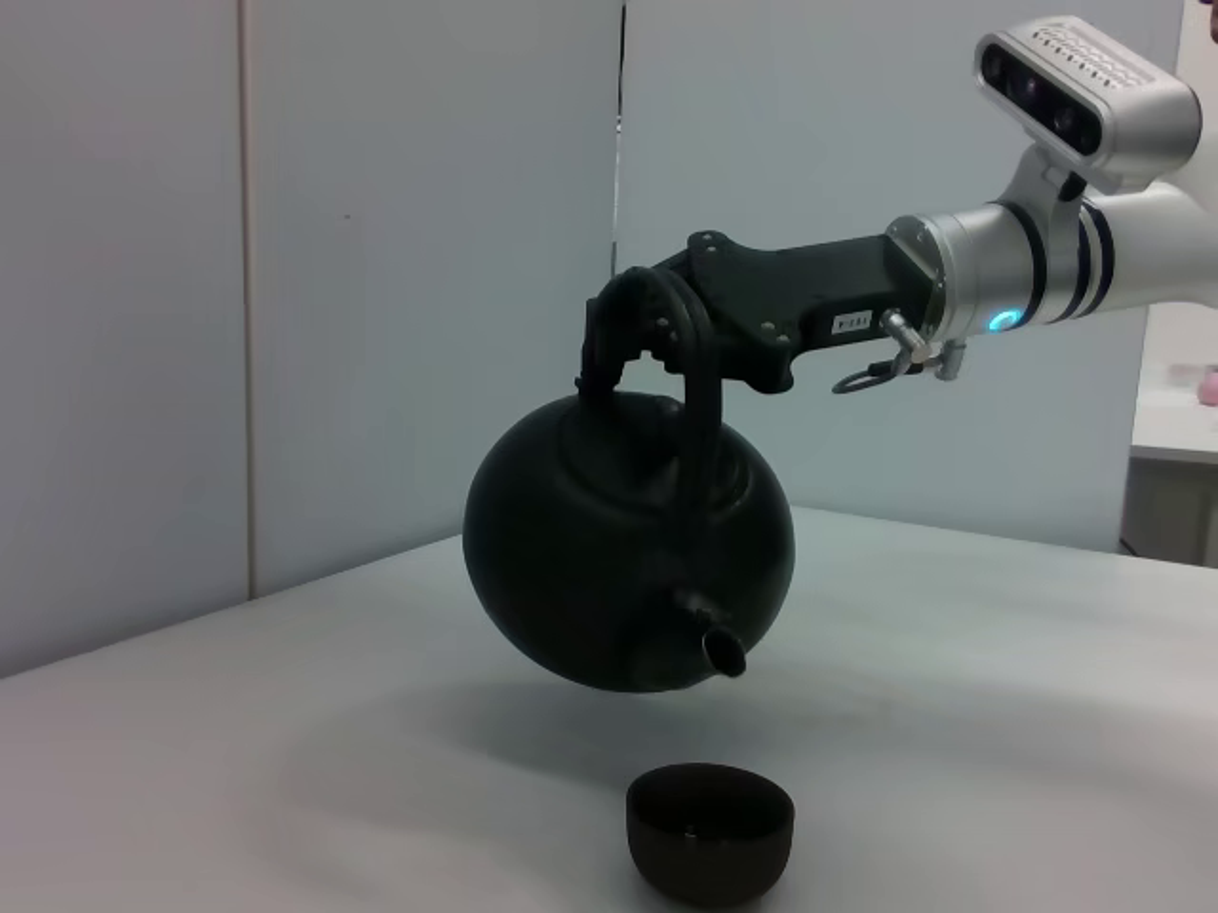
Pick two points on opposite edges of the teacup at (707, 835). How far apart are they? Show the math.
Physical span ≈ 4.9 cm
Opposite edges: (628, 835), (792, 835)
Span in the image = 792 - 628 = 164 px
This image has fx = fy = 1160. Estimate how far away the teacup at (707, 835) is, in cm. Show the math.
Depth = focal length × physical span / span in the image = 1160 × 4.9 / 164 = 34.7 cm
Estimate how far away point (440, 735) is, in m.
0.470
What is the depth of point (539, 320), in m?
0.865
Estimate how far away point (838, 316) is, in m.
0.434
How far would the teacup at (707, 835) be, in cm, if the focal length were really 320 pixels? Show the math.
Depth = focal length × physical span / span in the image = 320 × 4.9 / 164 = 9.6 cm
